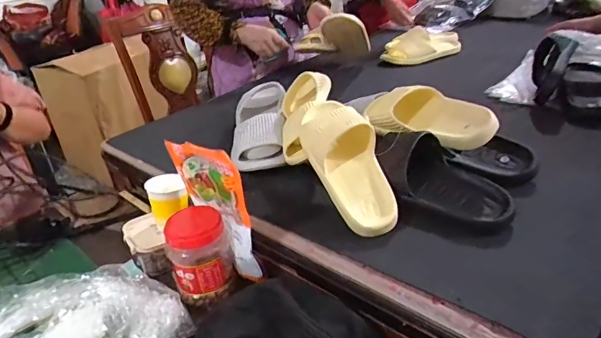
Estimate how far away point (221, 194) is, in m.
0.64
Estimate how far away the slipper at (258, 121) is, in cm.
87.6
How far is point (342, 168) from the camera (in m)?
0.63
